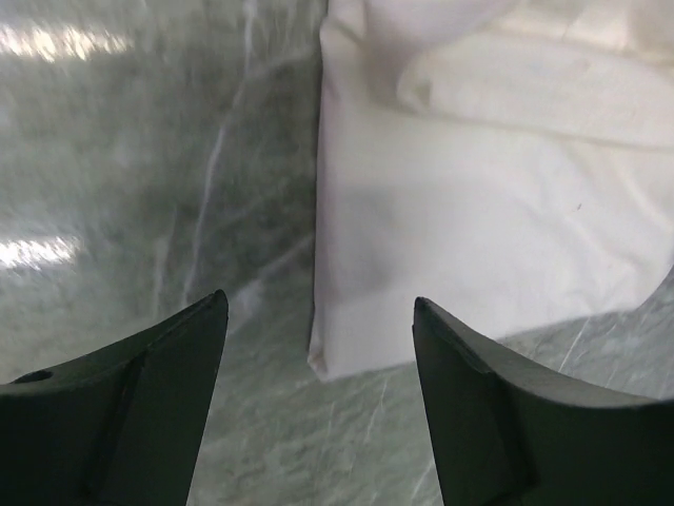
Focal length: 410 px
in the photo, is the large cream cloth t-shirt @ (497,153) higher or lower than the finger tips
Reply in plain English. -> The large cream cloth t-shirt @ (497,153) is higher in the photo.
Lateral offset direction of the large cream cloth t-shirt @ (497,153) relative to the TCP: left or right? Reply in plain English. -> Relative to the gripper, the large cream cloth t-shirt is on the right.
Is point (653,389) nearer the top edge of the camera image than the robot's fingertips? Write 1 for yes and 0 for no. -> 0.
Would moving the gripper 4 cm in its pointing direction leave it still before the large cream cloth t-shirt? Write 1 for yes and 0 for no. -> 1
